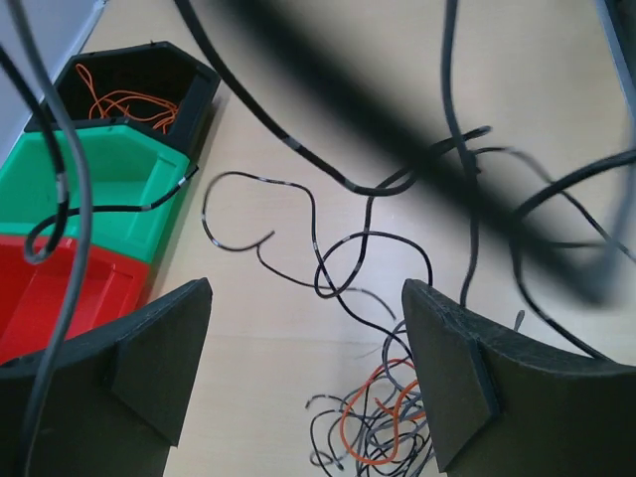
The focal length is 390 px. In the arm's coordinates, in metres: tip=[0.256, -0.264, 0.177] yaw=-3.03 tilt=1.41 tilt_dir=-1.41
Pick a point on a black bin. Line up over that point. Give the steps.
Black bin: at (194, 94)
Where the gripper would land: (376, 371)
Gap right in the picture ≈ -0.170 m
Gap up in the picture ≈ 0.295 m
Picture right, in the arm's axes = (cos(yaw), sin(yaw)) = (cos(-3.03), sin(-3.03)) = (-0.994, -0.111)
Picture up, in the arm's axes = (-sin(yaw), cos(yaw)) = (0.111, -0.994)
Move = gap right × picture right + gap up × picture up = -0.170 × (-0.994, -0.111) + 0.295 × (0.111, -0.994) = (0.202, -0.274) m
New position = tip + move = (0.256, -0.264) + (0.202, -0.274) = (0.458, -0.538) m
Distance to move = √(0.202² + (-0.274)²) = 0.340 m
Lined up already (within 0.02 m)? 0.340 ≥ 0.02, so no
